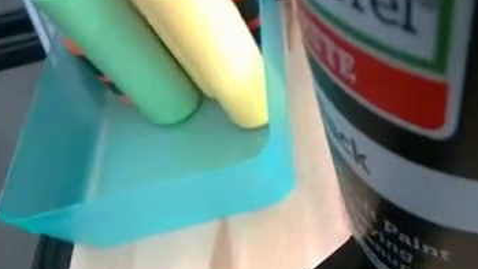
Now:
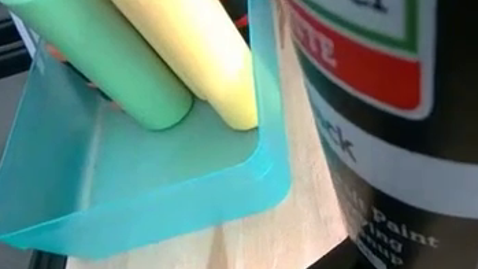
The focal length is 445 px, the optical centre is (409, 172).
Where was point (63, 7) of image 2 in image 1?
[86, 4]
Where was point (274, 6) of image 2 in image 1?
[283, 9]
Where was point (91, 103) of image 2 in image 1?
[100, 97]
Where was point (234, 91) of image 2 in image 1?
[244, 91]
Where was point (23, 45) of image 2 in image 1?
[35, 38]
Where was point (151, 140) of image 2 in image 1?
[158, 135]
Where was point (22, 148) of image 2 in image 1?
[36, 138]
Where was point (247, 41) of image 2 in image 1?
[258, 44]
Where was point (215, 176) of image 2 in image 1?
[225, 171]
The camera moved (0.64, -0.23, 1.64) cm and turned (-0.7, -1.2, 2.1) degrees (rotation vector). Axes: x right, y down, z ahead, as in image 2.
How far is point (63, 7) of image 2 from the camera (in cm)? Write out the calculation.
In image 1: (86, 4)
Lens distortion: too large to triangulate
Depth ~ 27.9 cm
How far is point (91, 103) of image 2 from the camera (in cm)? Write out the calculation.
In image 1: (100, 97)
Lens distortion: small
With the camera's turn undone = (100, 97) rotated by (0.7, 1.2, -2.1) degrees = (110, 104)
Disparity in x = 110 - 91 = 19 px
Pixels from centre = 110 - 409 = -299 px
Depth = (focal length * move right - pixels from centre * move ahead) / disparity = (445 * 0.64 - (-299) * 1.64) / 19 = (284.8 - (-490.36)) / 19 = 775.16 / 19 = 40.8 cm
